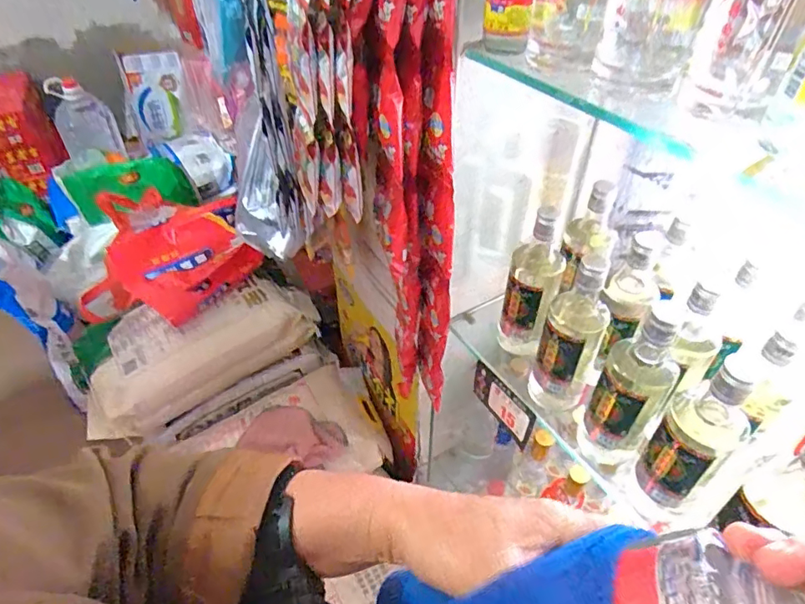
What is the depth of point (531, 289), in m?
0.645
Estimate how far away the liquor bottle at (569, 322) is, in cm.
60.7
